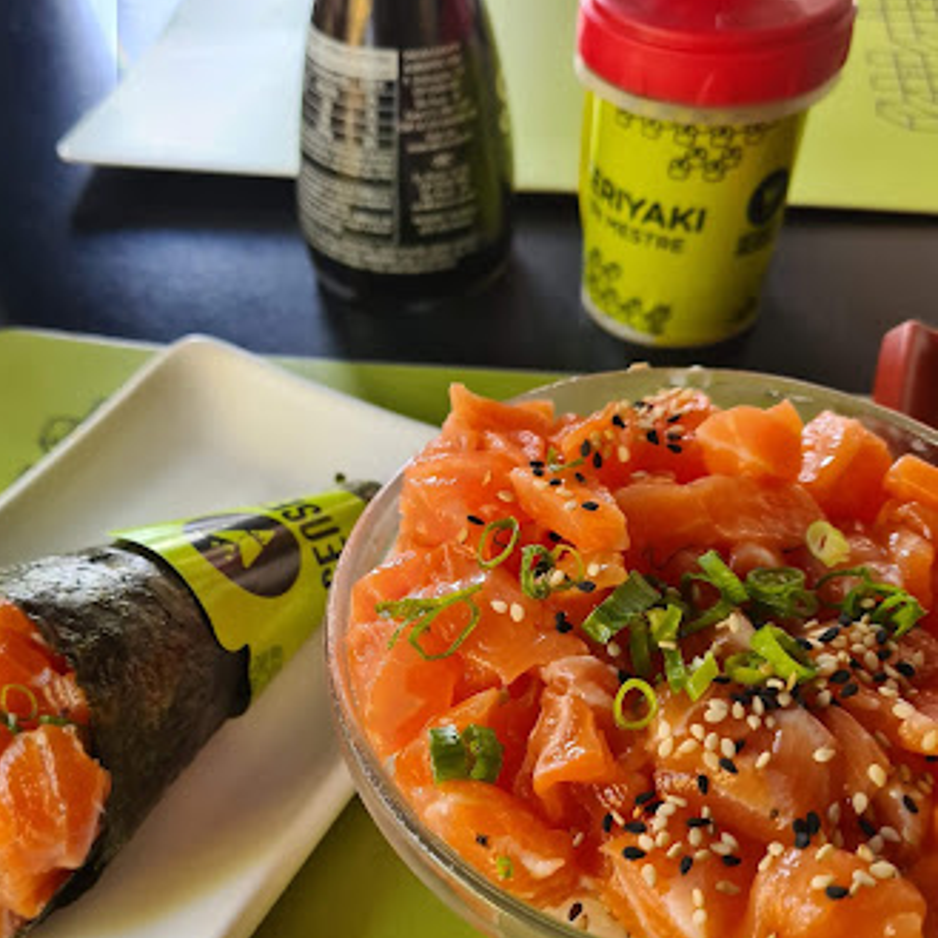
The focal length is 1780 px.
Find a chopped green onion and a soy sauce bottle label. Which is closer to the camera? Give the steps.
Chopped green onion: pixel (429, 614), depth: about 35.5 cm
Soy sauce bottle label: pixel (392, 158), depth: about 51.0 cm
Compare the depths: 35.5 < 51.0
Closer to the camera: chopped green onion
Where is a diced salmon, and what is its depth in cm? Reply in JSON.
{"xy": [845, 466], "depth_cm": 37.9}
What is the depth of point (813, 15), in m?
0.436
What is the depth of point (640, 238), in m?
0.502
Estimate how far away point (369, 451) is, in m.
0.502
